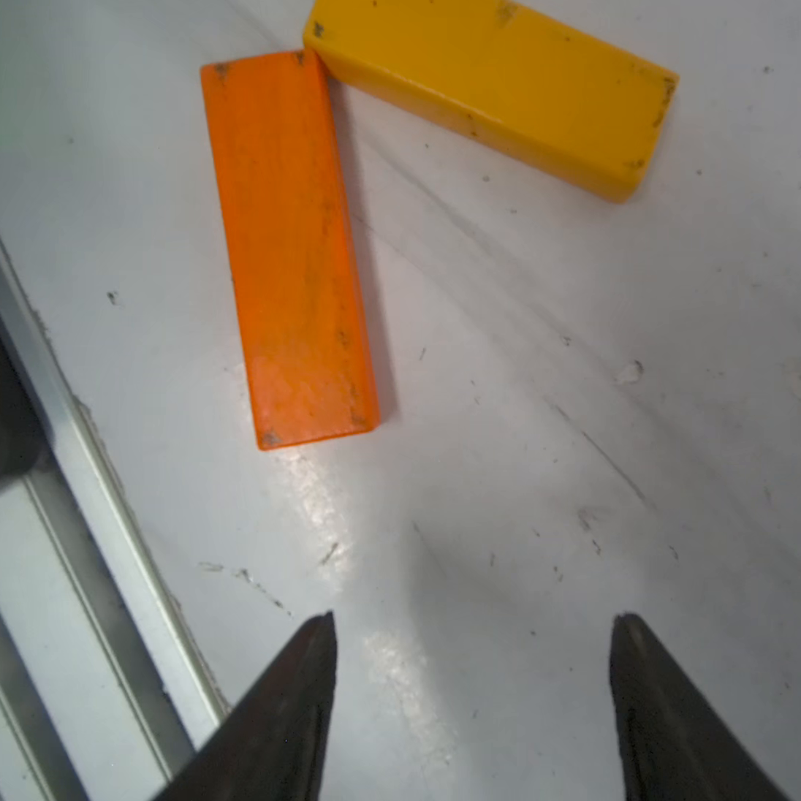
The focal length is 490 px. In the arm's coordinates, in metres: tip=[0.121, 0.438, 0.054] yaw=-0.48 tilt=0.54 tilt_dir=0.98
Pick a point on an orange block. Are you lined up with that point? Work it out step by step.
Orange block: pixel (267, 96)
Where the gripper would land: (468, 580)
Error right in the image ≈ -0.049 m
Error up in the image ≈ 0.110 m
Image right, in the arm's axes = (cos(yaw), sin(yaw)) = (cos(-0.48), sin(-0.48)) = (0.887, -0.462)
Image up, in the arm's axes = (-sin(yaw), cos(yaw)) = (0.462, 0.887)
Move = error right · image right + error up · image up = -0.049 · (0.887, -0.462) + 0.110 · (0.462, 0.887) = (0.007, 0.120) m
Goal = tip + move = (0.121, 0.438) + (0.007, 0.120) = (0.128, 0.558) m
Distance to move = √(0.007² + 0.120²) = 0.120 m
Lined up (within 0.02 m)? 0.120 ≥ 0.02, so no
